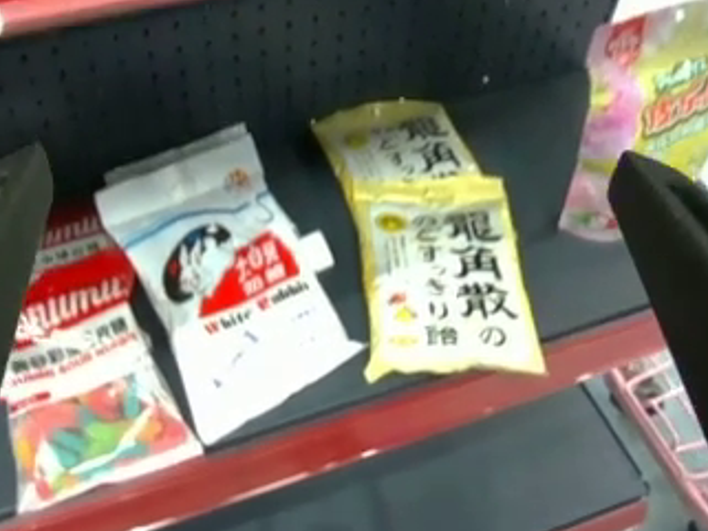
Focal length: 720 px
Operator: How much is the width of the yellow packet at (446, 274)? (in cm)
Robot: 12.1 centimetres
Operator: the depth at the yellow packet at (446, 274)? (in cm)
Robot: 56.3 centimetres
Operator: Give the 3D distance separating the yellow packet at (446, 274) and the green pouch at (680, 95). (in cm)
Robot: 21.9 centimetres
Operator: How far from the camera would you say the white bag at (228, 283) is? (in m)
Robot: 0.542 metres
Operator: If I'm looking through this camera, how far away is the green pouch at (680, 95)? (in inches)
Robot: 21.1 inches
